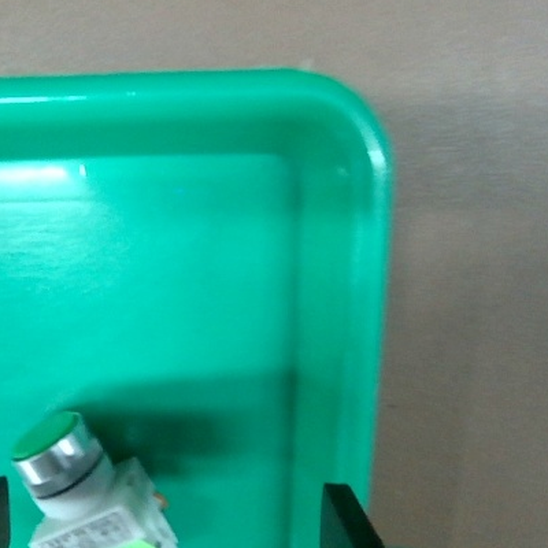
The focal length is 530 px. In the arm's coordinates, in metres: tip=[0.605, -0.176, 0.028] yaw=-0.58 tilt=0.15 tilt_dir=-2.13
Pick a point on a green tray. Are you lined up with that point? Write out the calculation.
Green tray: pixel (141, 251)
Going straight down, the gripper lands at: (170, 458)
Offset right in the image ≈ -0.007 m
Offset up in the image ≈ 0.078 m
Image right, in the arm's axes = (cos(yaw), sin(yaw)) = (cos(-0.58), sin(-0.58)) = (0.836, -0.548)
Image up, in the arm's axes = (-sin(yaw), cos(yaw)) = (0.548, 0.836)
Move = offset right × image right + offset up × image up = -0.007 × (0.836, -0.548) + 0.078 × (0.548, 0.836) = (0.037, 0.069) m
Goal = tip + move = (0.605, -0.176) + (0.037, 0.069) = (0.642, -0.107) m
Length of the move = √(0.037² + 0.069²) = 0.078 m
Lined up (within 0.02 m)? 0.078 ≥ 0.02, so no
